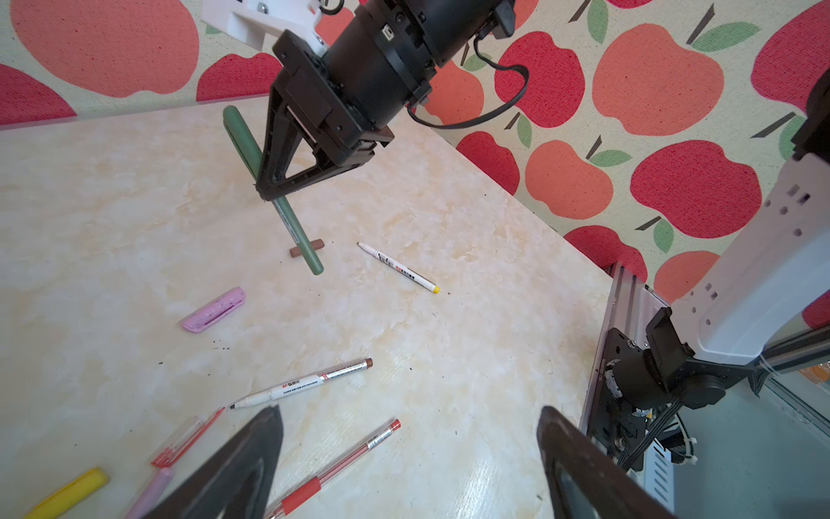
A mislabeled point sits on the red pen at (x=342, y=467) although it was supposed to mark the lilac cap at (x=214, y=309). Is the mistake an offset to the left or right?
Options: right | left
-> right
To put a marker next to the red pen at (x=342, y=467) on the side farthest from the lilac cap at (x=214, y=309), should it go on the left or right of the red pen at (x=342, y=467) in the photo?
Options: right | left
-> right
